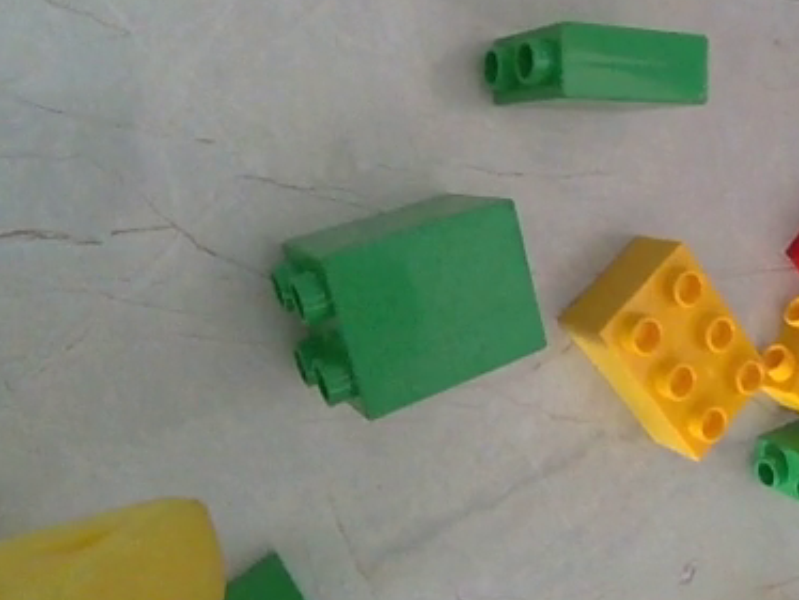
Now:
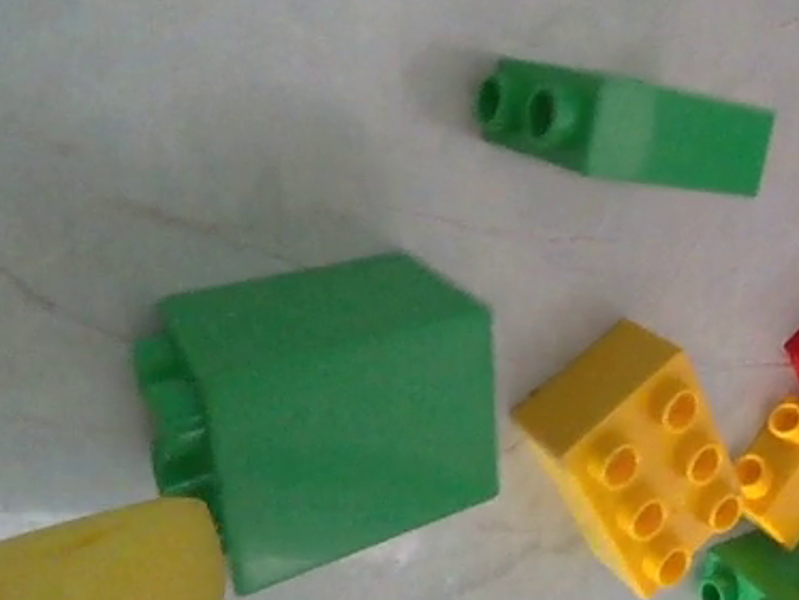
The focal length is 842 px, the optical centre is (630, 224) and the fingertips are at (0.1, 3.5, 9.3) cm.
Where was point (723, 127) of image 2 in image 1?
[664, 49]
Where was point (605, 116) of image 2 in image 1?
[569, 49]
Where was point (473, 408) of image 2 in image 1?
[514, 275]
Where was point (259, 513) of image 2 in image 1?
[375, 356]
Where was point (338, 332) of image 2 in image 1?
[409, 227]
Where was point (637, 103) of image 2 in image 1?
[591, 37]
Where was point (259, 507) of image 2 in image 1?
[374, 351]
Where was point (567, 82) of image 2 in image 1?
[539, 34]
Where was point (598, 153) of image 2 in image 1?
[569, 77]
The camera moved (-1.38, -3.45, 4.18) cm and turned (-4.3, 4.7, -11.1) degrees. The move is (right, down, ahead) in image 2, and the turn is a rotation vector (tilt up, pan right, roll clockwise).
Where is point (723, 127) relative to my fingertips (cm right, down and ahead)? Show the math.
Match in image 1: (664, 49)
Lens distortion: small
With the camera's turn undone = (664, 49) rotated by (4.3, -4.7, 11.1) degrees = (635, -14)
Shift in y = -14 − 127 = -141 px
Pixels from centre = -14 − 224 = -238 px
Depth = (focal length × move down − pixels from centre × move ahead) ÷ shift = (842 × (-3.45) − (-238) × 4.18) ÷ (-141) = (-2904.9 − (-994.84)) ÷ (-141) = -1910.06 ÷ (-141) = 13.5 cm
Right of the camera = (x − centre x) × depth ÷ focal length = (723 − 630) × 13.5 ÷ 842 = 1.5 cm
Down from the camera = (y − centre y) × depth ÷ focal length = (127 − 224) × 13.5 ÷ 842 = -1.6 cm
From the fingertips = (right, down, depth) − fingertips = (1.5, -1.6, 13.5) − (0.1, 3.5, 9.3) = (1.4, -5.1, 4.2) cm
Is that point where the fingertips would close? no
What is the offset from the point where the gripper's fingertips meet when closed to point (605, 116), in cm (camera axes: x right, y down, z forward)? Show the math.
Match in image 1: (569, 49)
Lens distortion: small
With the camera's turn undone = (569, 49) rotated by (4.3, -4.7, 11.1) degrees = (540, -35)
Shift in y = -35 − 116 = -151 px
Pixels from centre = -35 − 224 = -259 px
Depth = (focal length × move down − pixels from centre × move ahead) ÷ shift = (842 × (-3.45) − (-259) × 4.18) ÷ (-151) = (-2904.9 − (-1082.62)) ÷ (-151) = -1822.28 ÷ (-151) = 12.1 cm
Right of the camera = (x − centre x) × depth ÷ focal length = (605 − 630) × 12.1 ÷ 842 = -0.4 cm
Down from the camera = (y − centre y) × depth ÷ focal length = (116 − 224) × 12.1 ÷ 842 = -1.6 cm
From the fingertips = (right, down, depth) − fingertips = (-0.4, -1.6, 12.1) − (0.1, 3.5, 9.3) = (-0.5, -5.1, 2.8) cm
Is that point where the fingertips would close? no
